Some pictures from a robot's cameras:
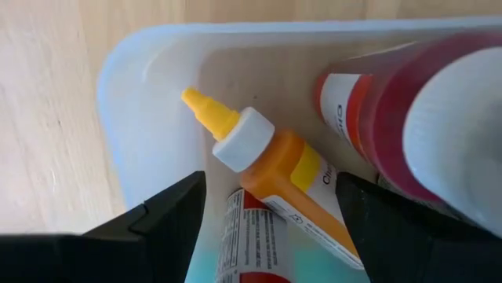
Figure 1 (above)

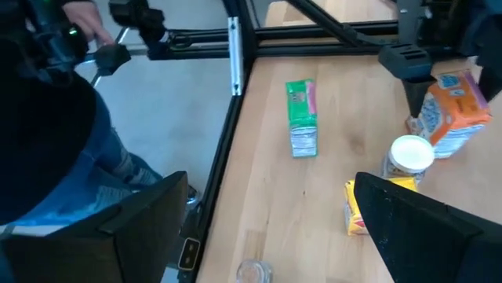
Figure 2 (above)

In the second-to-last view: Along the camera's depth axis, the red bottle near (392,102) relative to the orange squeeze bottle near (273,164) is closer.
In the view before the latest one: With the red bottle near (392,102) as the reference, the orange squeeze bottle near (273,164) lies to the left in the picture.
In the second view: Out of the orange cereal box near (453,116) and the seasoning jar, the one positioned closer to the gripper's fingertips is the seasoning jar.
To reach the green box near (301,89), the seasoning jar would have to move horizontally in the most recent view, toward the left.
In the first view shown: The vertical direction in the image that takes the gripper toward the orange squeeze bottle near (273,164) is up.
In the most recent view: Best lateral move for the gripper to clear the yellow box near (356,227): left.
